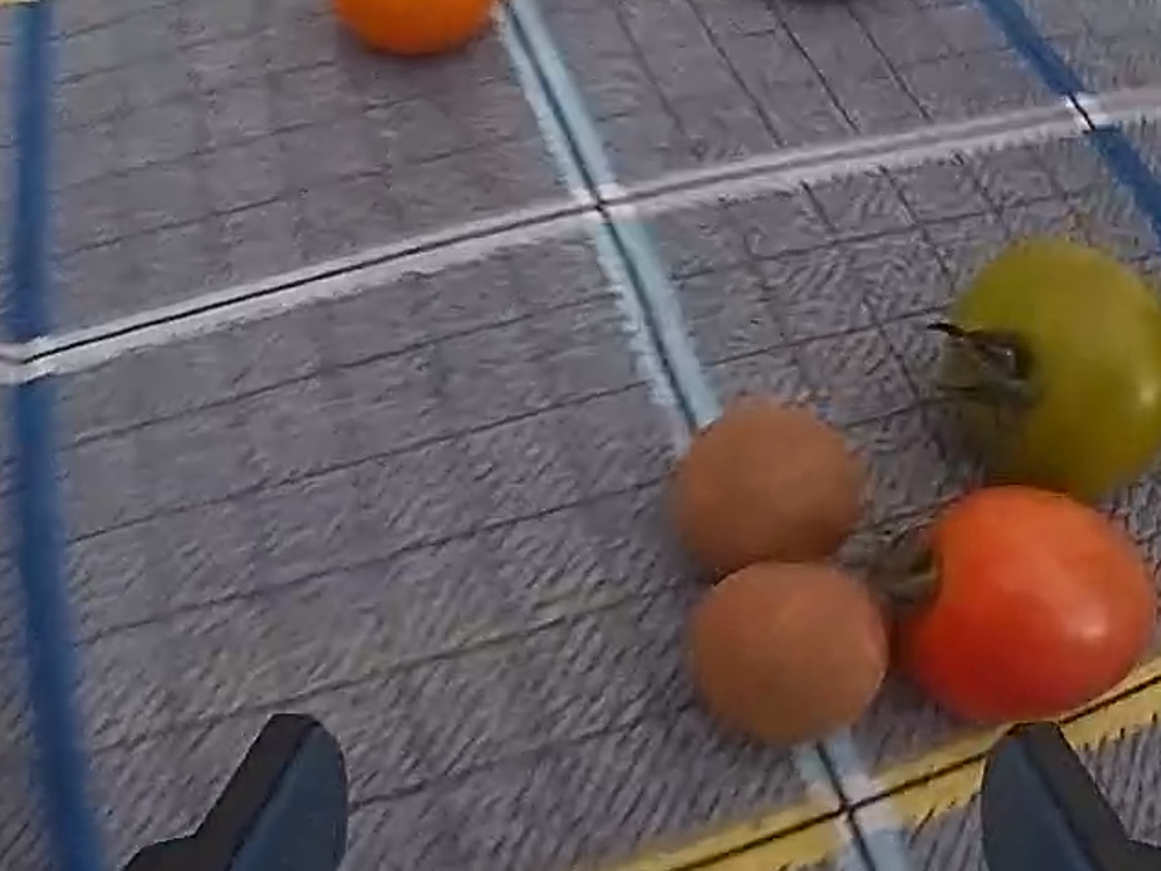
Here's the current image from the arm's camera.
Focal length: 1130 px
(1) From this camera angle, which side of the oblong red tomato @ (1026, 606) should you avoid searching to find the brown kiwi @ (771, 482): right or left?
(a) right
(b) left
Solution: a
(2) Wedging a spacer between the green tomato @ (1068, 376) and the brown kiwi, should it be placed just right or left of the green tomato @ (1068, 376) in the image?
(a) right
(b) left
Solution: b
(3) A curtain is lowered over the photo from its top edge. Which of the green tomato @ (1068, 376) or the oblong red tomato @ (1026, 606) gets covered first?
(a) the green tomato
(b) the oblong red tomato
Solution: a
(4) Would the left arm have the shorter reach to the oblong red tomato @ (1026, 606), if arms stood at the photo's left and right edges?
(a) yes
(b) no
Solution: b
